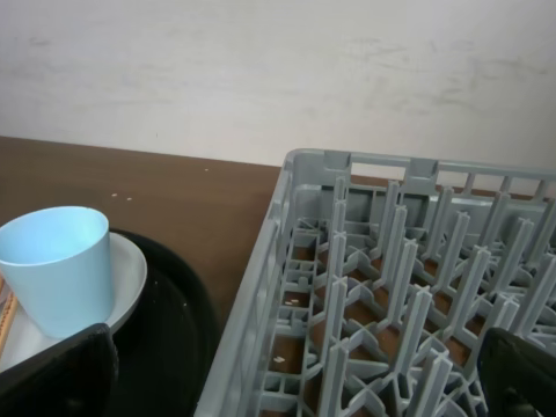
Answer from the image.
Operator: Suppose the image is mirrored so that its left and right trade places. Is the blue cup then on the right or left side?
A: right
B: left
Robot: A
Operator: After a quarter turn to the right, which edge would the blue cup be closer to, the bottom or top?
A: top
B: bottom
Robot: A
